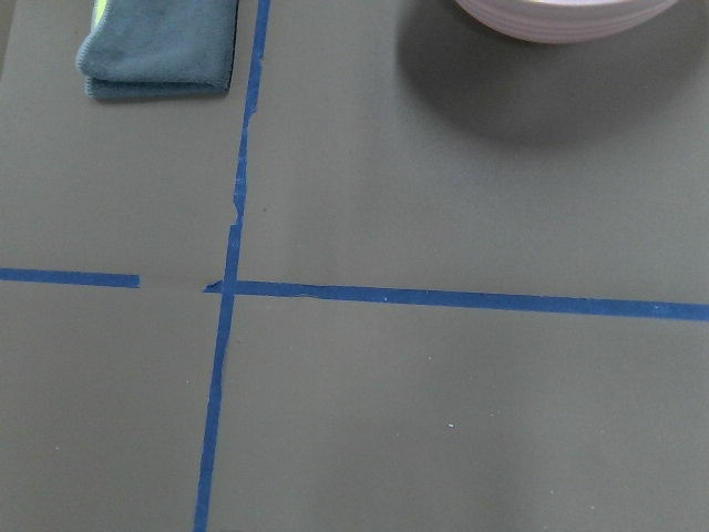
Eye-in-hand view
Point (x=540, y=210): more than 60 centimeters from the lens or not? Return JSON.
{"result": false}
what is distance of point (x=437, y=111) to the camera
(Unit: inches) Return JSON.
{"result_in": 14.1}
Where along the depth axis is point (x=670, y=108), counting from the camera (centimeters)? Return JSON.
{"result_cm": 32.7}
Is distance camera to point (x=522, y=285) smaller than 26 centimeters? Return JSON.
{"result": false}
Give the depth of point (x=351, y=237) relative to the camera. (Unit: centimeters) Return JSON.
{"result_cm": 35.5}
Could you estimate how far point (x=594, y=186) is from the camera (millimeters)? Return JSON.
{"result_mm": 328}
